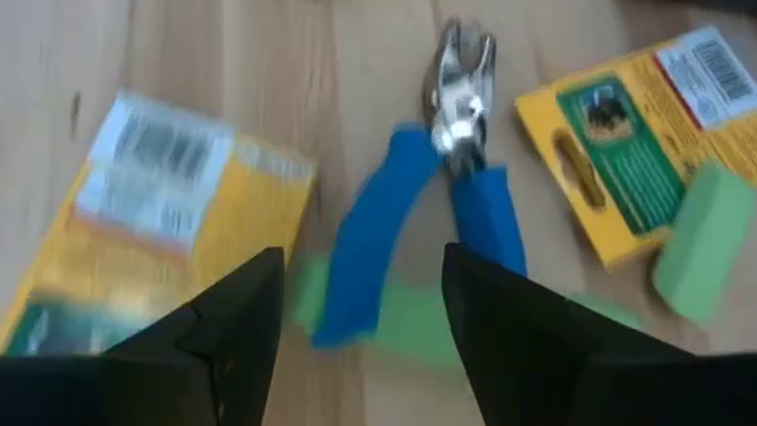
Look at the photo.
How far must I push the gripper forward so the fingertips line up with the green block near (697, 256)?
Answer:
5.0 centimetres
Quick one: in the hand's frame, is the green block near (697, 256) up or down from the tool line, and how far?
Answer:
down 2.6 centimetres
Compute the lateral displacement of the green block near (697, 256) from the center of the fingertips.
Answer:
right 12.8 centimetres
